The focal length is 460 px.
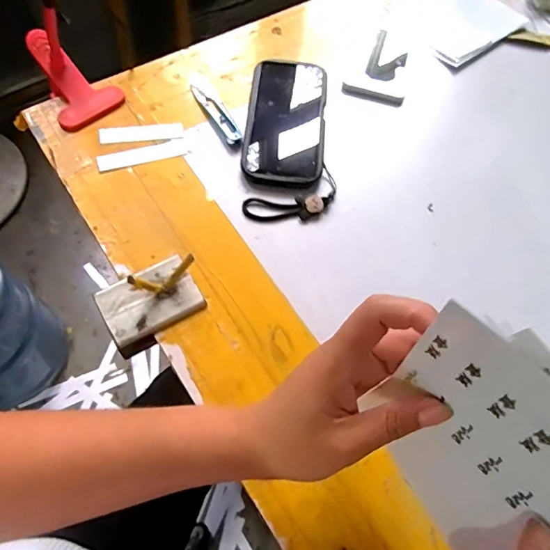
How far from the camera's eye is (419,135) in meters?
0.504

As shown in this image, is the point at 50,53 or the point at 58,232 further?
the point at 58,232

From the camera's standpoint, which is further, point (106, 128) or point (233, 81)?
point (233, 81)

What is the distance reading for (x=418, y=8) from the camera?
1.912 feet

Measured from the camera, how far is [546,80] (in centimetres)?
54.6

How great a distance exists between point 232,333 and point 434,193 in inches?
9.91

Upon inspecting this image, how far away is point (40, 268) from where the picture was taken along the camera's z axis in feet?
3.868

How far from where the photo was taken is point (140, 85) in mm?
508

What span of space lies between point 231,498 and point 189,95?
815 mm

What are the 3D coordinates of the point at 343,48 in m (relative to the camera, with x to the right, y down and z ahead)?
(0.081, -0.269, 0.545)

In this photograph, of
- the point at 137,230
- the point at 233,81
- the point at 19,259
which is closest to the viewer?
the point at 137,230

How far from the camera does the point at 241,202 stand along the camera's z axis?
0.447m

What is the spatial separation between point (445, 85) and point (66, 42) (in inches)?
46.27

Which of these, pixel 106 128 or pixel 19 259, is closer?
pixel 106 128

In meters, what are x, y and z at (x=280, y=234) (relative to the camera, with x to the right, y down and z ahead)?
(0.005, -0.039, 0.437)

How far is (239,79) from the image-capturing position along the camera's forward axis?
1.724 feet

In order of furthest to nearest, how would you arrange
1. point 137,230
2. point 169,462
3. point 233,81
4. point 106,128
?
point 233,81, point 106,128, point 137,230, point 169,462

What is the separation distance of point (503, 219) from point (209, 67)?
1.200ft

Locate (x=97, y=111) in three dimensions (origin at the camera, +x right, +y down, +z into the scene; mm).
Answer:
(-188, -173, 484)

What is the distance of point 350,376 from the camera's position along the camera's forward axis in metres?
0.248

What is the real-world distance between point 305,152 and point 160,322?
220 millimetres

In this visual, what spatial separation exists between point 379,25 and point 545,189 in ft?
0.909

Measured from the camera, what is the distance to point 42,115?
47.5 centimetres
